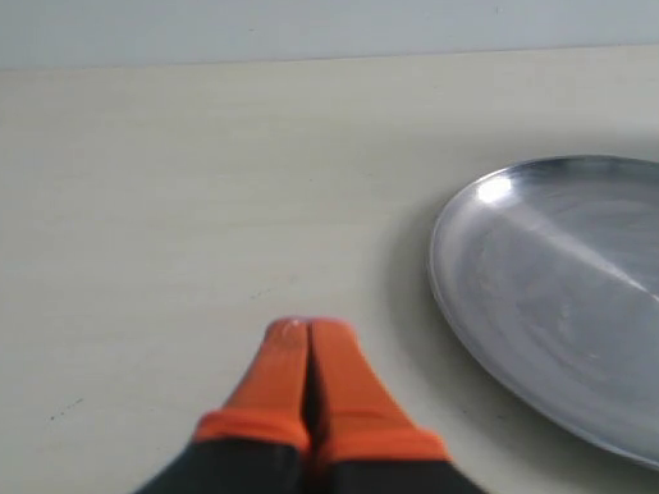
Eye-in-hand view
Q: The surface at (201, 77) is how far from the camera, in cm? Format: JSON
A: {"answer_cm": 62.0}
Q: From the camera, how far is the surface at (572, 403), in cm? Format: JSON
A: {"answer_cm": 32.0}
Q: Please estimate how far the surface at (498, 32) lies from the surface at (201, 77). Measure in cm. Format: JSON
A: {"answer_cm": 31.1}
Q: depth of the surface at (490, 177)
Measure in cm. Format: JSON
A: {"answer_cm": 45.1}
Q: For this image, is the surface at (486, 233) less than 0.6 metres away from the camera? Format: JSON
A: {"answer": true}
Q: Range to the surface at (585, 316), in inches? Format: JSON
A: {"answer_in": 14.4}
